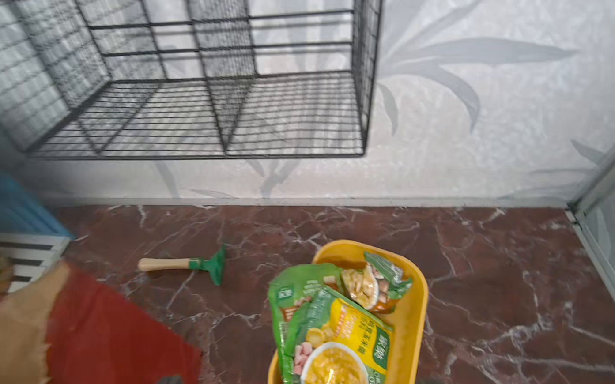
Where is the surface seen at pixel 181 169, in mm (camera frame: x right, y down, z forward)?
(-258, -41, 601)

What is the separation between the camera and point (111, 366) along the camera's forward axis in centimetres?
24.8

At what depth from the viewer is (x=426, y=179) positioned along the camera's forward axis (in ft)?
1.93

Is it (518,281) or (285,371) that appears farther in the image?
(518,281)

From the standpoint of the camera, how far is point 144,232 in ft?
1.89

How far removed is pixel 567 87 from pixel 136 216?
2.513 feet

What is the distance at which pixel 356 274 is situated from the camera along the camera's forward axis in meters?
0.43

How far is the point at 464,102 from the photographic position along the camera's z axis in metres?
0.48

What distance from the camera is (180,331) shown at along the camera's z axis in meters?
0.45

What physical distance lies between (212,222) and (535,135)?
586 millimetres

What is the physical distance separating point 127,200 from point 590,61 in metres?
0.83

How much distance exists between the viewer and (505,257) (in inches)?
19.76

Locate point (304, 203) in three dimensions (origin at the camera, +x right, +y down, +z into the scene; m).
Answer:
(-0.008, 0.024, 0.606)

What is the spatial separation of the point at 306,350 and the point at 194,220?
35.0 centimetres

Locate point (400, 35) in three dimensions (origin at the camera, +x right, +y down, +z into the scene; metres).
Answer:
(0.122, -0.190, 0.416)

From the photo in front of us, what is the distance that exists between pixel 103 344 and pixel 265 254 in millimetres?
301

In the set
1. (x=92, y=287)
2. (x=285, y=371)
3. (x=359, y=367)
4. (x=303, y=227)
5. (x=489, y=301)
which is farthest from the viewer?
(x=303, y=227)

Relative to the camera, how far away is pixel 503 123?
19.67 inches

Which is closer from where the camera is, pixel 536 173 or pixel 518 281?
pixel 518 281

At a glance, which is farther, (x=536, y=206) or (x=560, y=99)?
(x=536, y=206)

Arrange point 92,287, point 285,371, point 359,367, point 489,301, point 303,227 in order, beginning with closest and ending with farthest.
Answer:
point 92,287 → point 285,371 → point 359,367 → point 489,301 → point 303,227

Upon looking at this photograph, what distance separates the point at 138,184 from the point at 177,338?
379 millimetres

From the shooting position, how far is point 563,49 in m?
0.42
